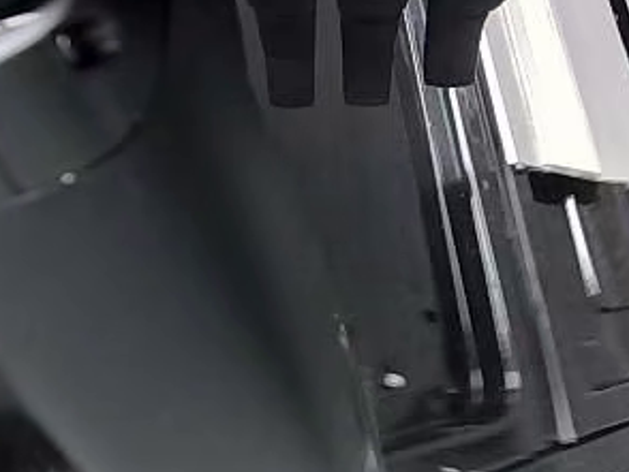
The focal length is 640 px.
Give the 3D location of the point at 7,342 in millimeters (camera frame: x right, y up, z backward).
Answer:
(-29, -10, -63)

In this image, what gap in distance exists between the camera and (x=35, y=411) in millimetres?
70

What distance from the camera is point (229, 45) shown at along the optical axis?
0.209 ft

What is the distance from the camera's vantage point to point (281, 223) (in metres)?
0.069

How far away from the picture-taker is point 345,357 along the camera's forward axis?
87 millimetres

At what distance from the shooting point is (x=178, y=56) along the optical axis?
55 mm

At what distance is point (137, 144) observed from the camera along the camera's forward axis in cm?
5.3

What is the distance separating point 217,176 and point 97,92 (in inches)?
0.55

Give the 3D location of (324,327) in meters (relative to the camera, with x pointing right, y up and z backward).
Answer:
(0.001, -0.011, -0.079)

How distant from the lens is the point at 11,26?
0.047 meters

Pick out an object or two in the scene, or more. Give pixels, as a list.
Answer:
- silver wire rack rail (568, 88)

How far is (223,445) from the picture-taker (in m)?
0.075

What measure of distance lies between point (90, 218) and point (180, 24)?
1.9 centimetres

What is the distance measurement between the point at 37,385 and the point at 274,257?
2.6cm
